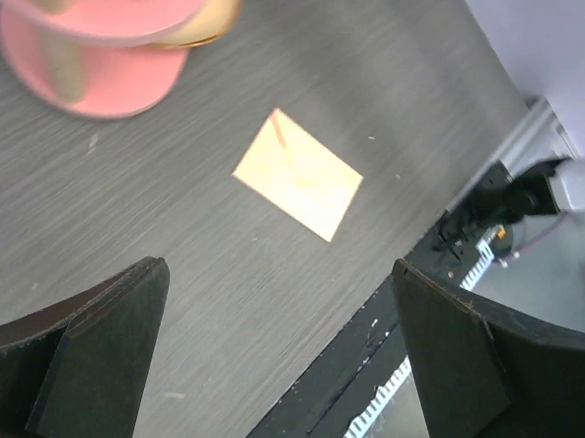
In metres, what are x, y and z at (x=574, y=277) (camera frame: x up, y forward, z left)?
(-0.114, 0.750, -0.547)

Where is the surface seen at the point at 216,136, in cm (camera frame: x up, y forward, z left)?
(10.2, 47.9, 9.5)

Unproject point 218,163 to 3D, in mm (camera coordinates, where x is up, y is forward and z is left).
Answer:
(69, 477, 92)

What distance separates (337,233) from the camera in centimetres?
53.9

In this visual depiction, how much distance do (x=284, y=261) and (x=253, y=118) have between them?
190mm

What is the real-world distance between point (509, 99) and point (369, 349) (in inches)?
21.23

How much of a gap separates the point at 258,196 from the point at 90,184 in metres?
0.194

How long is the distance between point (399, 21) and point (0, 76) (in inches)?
22.01

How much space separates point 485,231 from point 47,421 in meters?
0.699

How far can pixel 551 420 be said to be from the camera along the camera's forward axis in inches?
2.56

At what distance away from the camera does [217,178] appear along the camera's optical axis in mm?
475

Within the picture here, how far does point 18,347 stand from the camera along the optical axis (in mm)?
65

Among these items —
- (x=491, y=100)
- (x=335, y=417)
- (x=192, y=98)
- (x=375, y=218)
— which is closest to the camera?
(x=192, y=98)

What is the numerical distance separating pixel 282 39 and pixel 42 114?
314 millimetres

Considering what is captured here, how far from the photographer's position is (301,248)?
513 mm

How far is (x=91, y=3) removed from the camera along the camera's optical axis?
0.824ft

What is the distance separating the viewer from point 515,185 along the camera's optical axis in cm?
55.3

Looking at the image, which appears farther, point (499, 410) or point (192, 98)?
point (192, 98)

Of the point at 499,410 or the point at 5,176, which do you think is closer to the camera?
the point at 499,410

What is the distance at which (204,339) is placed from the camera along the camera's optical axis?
0.450 m

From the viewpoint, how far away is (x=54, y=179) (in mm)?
401

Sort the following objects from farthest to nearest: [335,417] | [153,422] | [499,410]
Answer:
1. [335,417]
2. [153,422]
3. [499,410]

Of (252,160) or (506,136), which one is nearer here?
(252,160)
